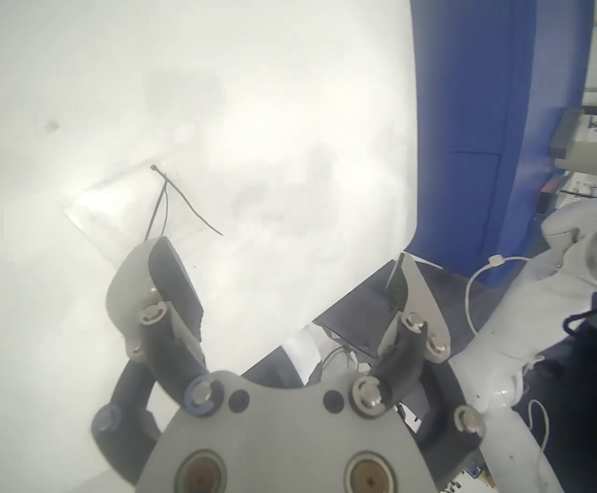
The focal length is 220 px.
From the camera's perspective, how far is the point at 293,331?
0.42m

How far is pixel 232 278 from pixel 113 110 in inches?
8.79

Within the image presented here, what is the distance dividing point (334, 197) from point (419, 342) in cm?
30.1

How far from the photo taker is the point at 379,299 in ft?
2.36

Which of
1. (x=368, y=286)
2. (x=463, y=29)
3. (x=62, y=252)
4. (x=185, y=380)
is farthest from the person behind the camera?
(x=368, y=286)

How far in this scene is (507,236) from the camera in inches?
18.53

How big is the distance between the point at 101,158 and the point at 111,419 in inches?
9.04

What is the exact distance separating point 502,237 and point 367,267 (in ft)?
0.98

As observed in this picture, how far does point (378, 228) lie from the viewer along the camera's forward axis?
0.44 meters

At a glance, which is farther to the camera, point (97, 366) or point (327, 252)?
point (327, 252)

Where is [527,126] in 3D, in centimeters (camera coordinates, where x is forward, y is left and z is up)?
(33.2, -39.4, 19.9)

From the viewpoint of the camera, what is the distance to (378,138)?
1.179 ft

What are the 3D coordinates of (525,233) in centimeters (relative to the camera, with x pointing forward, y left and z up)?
(56.4, -64.2, 3.4)

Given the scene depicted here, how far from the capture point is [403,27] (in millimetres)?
307

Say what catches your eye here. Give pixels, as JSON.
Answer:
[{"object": "zip tie", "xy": [157, 170]}]

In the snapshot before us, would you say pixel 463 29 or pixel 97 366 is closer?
pixel 97 366

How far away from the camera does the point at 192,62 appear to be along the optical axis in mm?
209

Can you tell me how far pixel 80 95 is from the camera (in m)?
0.18
